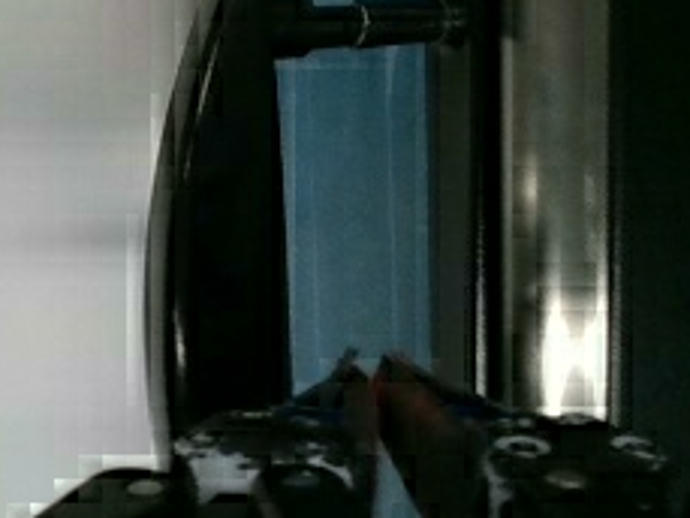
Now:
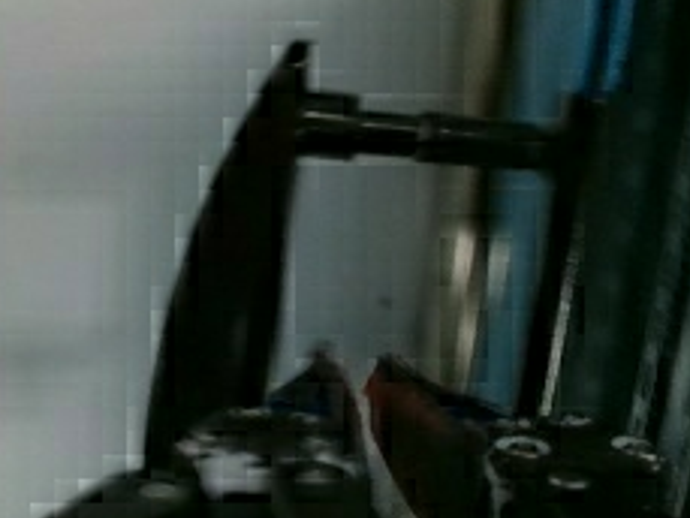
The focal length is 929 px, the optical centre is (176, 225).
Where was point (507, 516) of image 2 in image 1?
on the gripper
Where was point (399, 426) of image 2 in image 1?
on the gripper
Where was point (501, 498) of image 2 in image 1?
on the gripper
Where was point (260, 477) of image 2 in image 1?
on the gripper
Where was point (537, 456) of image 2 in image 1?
on the gripper
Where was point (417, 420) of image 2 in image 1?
on the gripper
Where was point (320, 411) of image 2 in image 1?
on the gripper
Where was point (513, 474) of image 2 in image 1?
on the gripper
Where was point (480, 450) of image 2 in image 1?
on the gripper
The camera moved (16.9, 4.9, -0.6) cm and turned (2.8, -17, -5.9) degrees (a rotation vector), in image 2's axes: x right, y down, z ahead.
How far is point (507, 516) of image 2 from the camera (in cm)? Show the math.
Same point in image 1: it moves with the camera, so can't triangulate
Estimated depth ≈ 11.9 cm
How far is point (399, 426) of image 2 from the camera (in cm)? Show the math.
Same point in image 1: it moves with the camera, so can't triangulate
Estimated depth ≈ 15.7 cm
